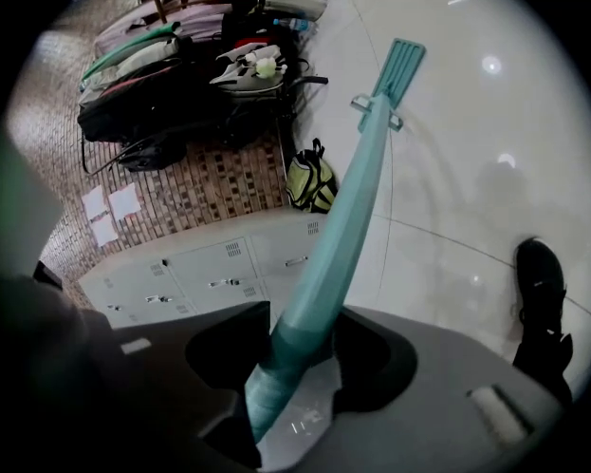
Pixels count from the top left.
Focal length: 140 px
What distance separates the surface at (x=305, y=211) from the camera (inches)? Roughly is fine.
32in
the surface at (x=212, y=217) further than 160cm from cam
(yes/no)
no
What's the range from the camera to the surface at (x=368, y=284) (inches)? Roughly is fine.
24in
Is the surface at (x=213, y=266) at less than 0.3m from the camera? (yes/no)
no
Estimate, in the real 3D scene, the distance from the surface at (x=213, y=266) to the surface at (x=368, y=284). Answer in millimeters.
760mm
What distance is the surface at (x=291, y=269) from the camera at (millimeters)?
818mm
